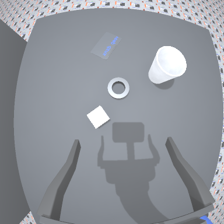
### Give me the depth of the surface at x=53, y=56.
1: 20 cm
2: 30 cm
2

### How far from the camera would you say the surface at x=47, y=23 is?
1: 31 cm
2: 18 cm
3: 55 cm
1

### Say whether the cup at x=168, y=63 sits closer to the lens than the surface at x=48, y=27 does.
1: Yes
2: No
1

### Is the block at x=98, y=117 farther from the camera than the surface at x=170, y=151?
1: Yes
2: No
1

